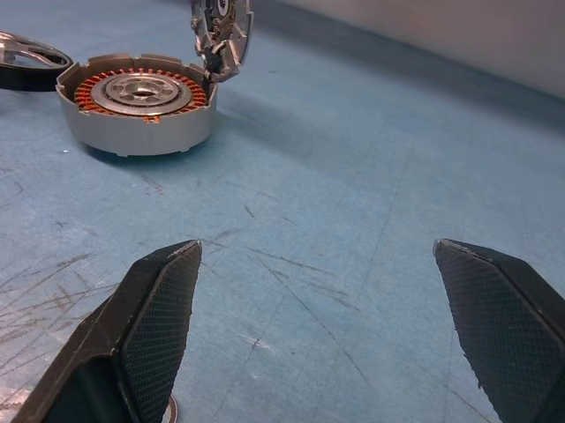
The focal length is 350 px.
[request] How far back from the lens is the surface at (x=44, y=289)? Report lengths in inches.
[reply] 5.7 in
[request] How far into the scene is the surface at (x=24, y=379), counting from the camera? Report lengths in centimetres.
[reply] 11.9 cm
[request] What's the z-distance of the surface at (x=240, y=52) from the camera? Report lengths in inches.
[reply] 7.9 in
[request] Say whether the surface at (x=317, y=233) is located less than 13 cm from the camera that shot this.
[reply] no
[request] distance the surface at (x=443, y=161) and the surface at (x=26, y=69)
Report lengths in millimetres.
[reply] 315 mm
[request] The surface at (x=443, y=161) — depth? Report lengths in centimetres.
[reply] 27.6 cm
